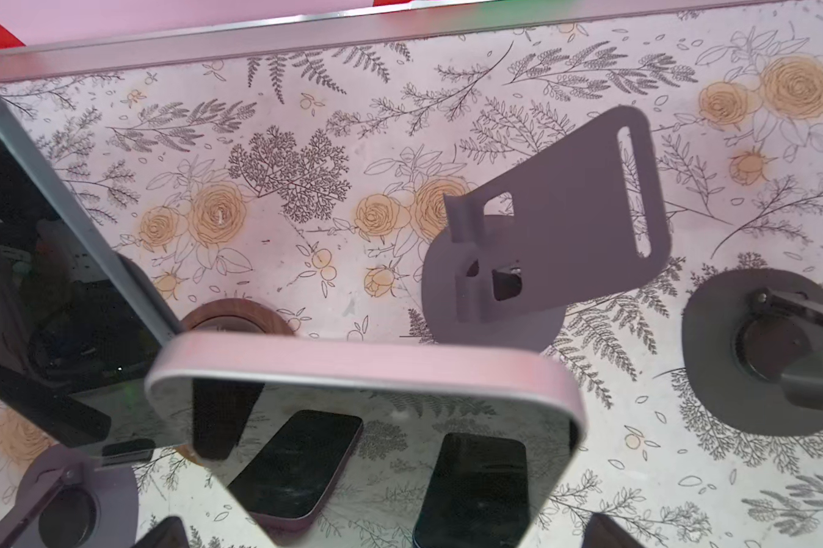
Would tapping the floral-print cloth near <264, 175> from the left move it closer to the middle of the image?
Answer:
yes
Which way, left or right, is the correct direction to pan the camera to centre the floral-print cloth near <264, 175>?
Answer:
left
